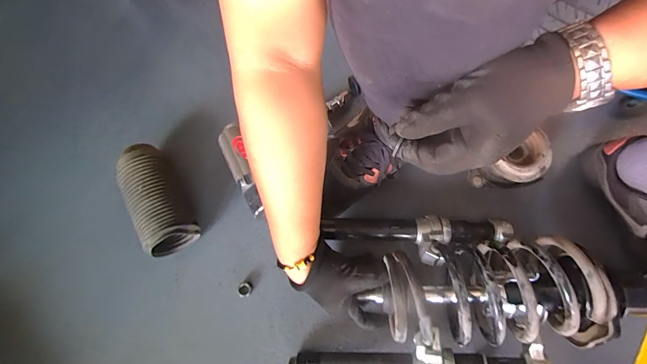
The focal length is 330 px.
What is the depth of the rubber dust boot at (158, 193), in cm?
48.4
